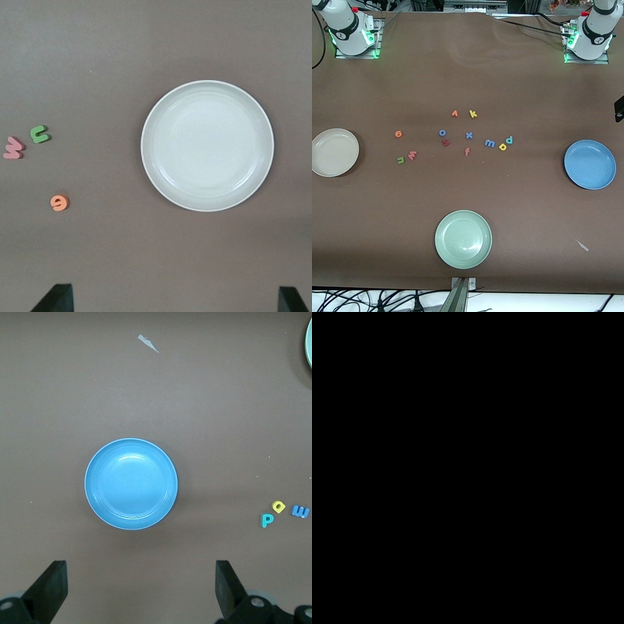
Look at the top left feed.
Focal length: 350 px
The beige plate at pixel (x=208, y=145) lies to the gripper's right.
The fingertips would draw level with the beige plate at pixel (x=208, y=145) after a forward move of 38.3cm.
